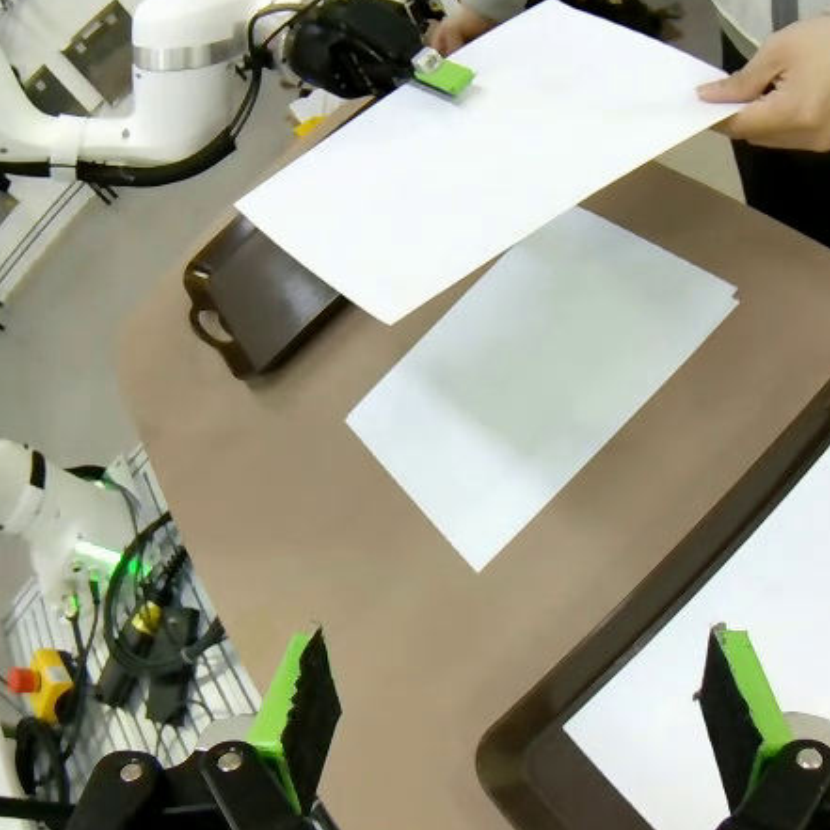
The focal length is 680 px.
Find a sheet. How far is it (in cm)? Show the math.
Position in the image: (576, 326)
Edges: (411, 496), (654, 247)
Span in the image = √((654 - 411)² + (496 - 247)²) = 348 px
Physical span ≈ 29.9 cm
Distance from the camera = focal length · physical span / span in the image = 680 · 29.9 / 348 = 58.4 cm
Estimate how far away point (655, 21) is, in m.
2.057
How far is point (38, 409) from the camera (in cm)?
255.2
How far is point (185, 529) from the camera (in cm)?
63.3
